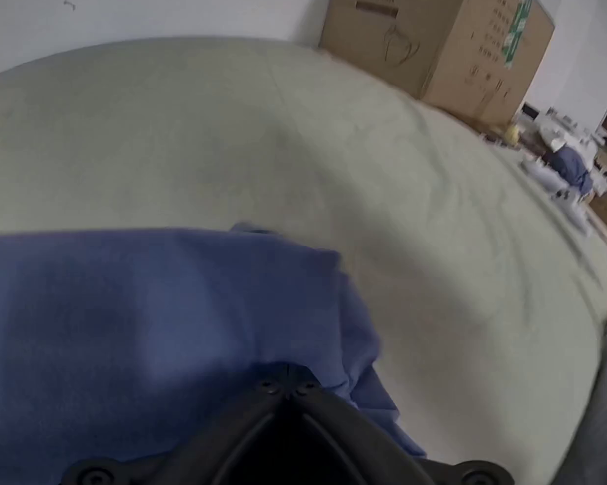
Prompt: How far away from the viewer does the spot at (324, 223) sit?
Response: approx. 0.203 meters

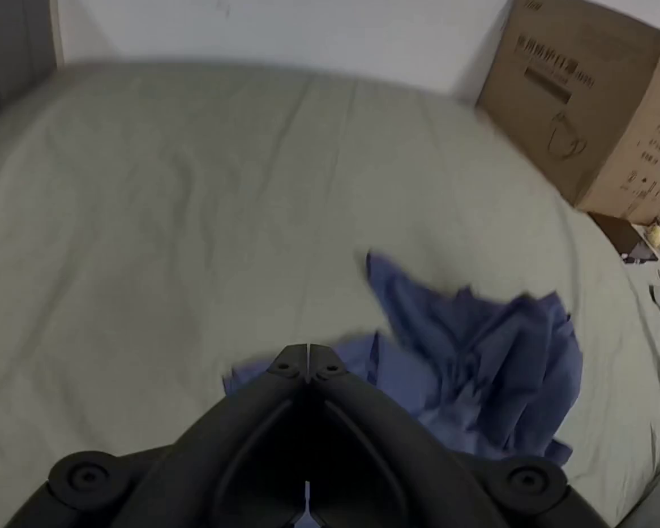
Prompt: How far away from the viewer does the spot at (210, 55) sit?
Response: approx. 0.798 meters

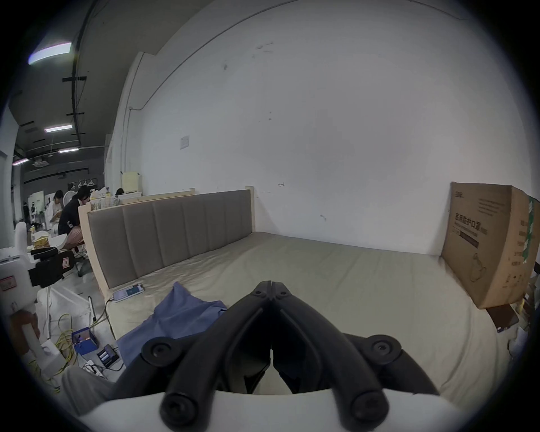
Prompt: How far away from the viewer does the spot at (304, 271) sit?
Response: approx. 0.707 meters

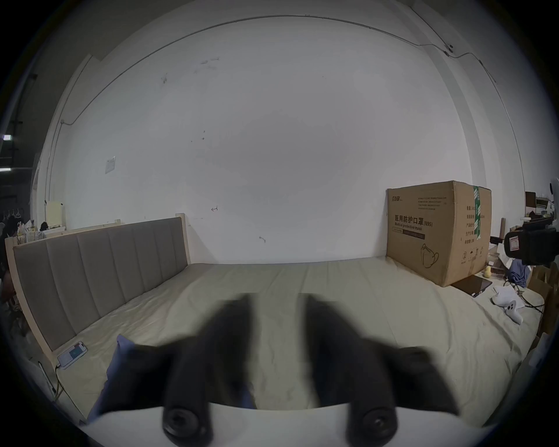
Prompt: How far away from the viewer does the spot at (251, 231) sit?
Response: approx. 1.120 meters

